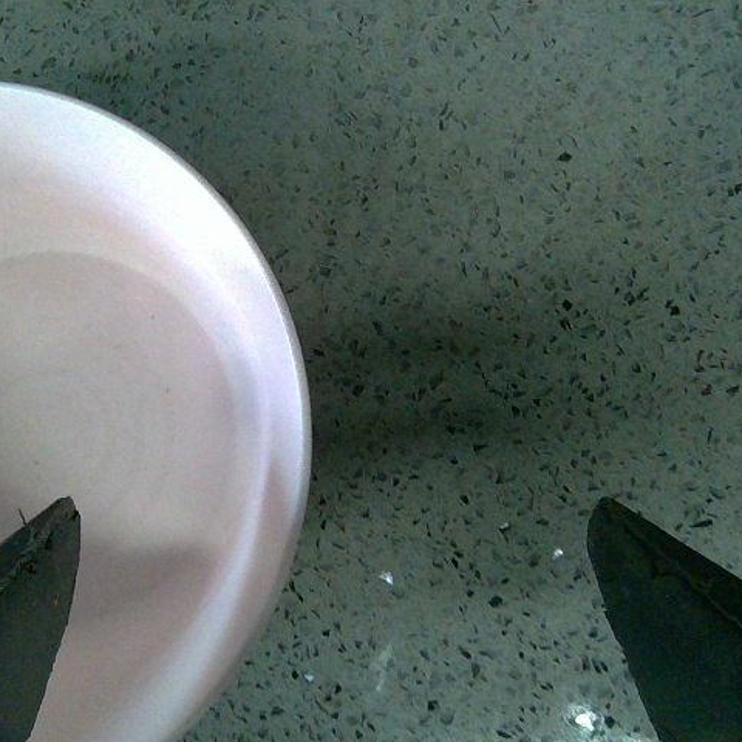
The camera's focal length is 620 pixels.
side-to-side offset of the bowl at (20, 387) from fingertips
left by 2.6 inches

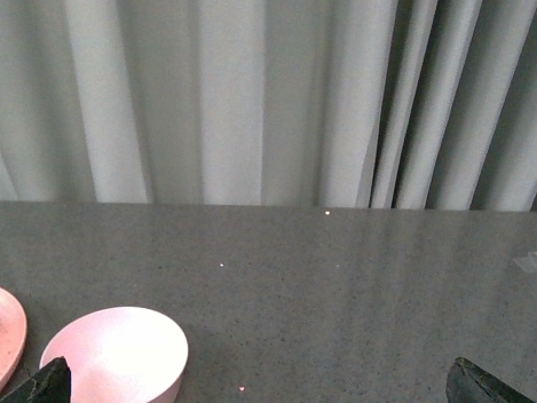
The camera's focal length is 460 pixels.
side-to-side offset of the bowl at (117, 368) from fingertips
left by 4.1 inches

